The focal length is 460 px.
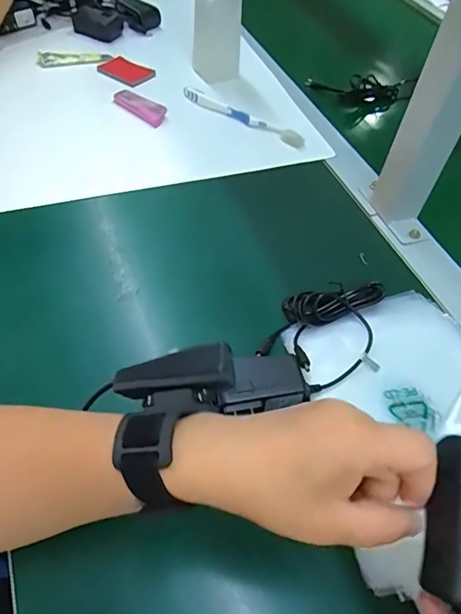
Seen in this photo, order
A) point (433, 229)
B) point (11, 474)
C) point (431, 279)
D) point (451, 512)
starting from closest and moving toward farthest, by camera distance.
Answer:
1. point (451, 512)
2. point (11, 474)
3. point (431, 279)
4. point (433, 229)

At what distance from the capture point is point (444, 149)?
44.8cm

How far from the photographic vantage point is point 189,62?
2.268 ft

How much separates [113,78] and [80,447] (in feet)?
1.919

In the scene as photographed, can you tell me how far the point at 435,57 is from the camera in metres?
0.393

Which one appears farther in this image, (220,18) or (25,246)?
(220,18)

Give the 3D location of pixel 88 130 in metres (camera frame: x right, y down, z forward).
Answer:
(-0.219, -0.273, 0.707)

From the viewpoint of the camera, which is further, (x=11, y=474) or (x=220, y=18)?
(x=220, y=18)

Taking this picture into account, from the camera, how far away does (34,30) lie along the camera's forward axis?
28.77 inches

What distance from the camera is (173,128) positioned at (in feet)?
2.473

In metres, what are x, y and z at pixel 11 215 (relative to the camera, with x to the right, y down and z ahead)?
(-0.226, -0.095, 0.473)

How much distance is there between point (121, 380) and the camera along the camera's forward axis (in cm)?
27.7

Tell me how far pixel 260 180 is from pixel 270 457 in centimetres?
38.3

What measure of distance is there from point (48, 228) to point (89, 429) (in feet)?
0.856

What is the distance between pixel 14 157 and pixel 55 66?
143 millimetres

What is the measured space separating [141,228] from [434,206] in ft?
2.085

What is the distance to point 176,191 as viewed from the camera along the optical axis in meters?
0.508

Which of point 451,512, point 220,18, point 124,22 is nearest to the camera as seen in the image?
point 451,512

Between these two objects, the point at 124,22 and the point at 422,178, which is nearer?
the point at 422,178

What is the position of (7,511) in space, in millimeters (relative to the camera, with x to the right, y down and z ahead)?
(-130, 119, 267)

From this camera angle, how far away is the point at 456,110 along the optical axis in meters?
0.412

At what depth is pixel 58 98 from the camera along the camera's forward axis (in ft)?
2.184

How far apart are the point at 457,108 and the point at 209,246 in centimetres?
26.3
